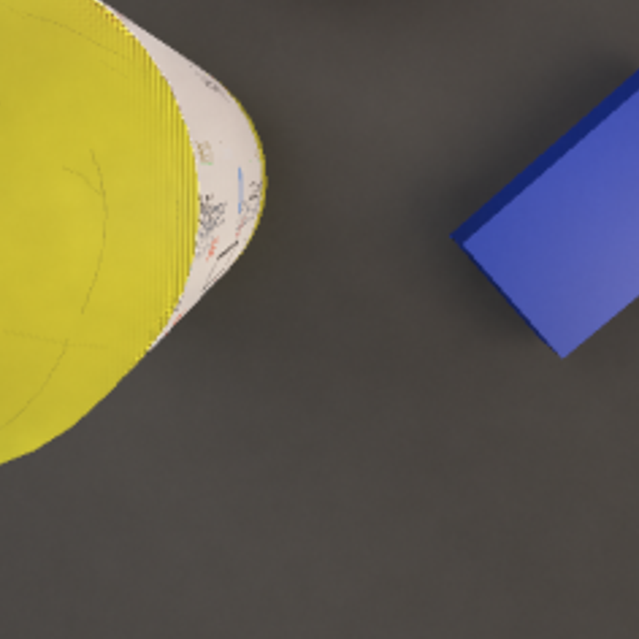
Question: From the camera's point of view, which is nearer: the block at (613, 204) or the point at (526, 602)?
Answer: block at (613, 204)

Question: Calculate the distance from the point at (526, 602) to the block at (613, 204). Answer in millimeters. Digits only.
Answer: 124

Question: Find the distance between the point at (71, 545) and the point at (599, 385). Answer in millimeters. Digits only.
Answer: 163

